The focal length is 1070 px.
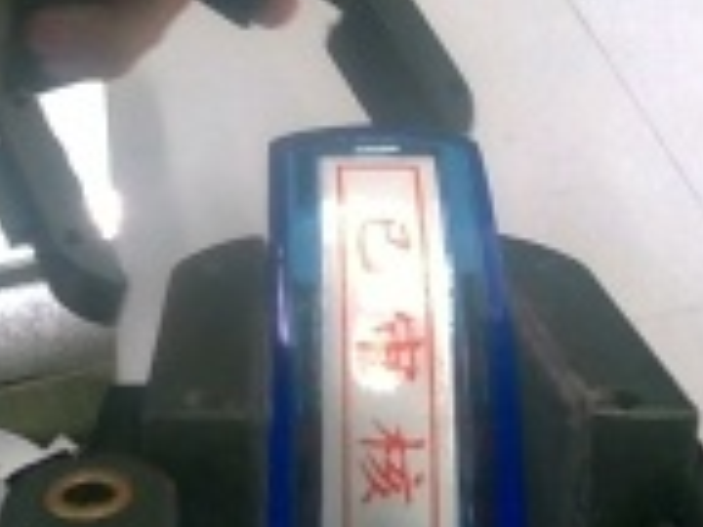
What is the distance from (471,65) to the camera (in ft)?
1.40

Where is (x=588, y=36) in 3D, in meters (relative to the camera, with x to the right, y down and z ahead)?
(0.094, -0.091, 0.432)

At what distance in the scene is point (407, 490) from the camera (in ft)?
0.28

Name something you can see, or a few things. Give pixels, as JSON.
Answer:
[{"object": "blue stamp", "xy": [392, 417]}]

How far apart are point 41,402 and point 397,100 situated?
1.08 meters

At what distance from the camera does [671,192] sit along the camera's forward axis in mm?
367

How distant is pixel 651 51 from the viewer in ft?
1.39

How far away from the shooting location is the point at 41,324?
1.30 meters

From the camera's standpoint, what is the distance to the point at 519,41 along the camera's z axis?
43.6cm

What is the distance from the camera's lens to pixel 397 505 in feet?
0.28

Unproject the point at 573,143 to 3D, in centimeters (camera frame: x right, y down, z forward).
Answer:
(7.9, -4.3, 38.9)

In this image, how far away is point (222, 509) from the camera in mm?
74

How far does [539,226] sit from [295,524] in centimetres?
28.9
